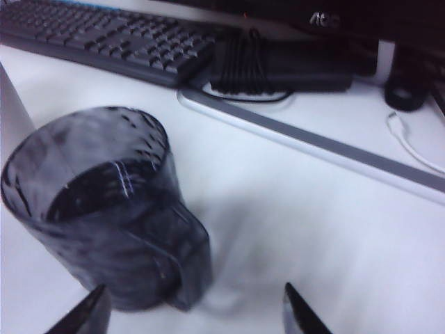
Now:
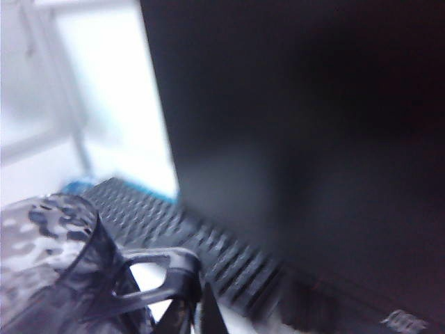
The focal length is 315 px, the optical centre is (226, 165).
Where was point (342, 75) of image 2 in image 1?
out of view
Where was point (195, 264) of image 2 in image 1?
on the gripper
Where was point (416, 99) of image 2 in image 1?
out of view
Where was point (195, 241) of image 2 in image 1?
[127, 29]
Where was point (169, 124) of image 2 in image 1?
out of view
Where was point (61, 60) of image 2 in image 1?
out of view
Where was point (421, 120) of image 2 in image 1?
out of view
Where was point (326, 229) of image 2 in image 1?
out of view
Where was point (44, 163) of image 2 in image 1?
out of view
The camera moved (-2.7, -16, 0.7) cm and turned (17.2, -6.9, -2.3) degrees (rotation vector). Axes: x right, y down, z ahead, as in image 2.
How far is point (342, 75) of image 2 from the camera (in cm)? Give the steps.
In image 1: out of view, so can't triangulate
Depth by eye ≈ 19.9 cm
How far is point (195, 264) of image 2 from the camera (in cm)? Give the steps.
In image 1: it moves with the camera, so can't triangulate
Depth by eye ≈ 10.8 cm
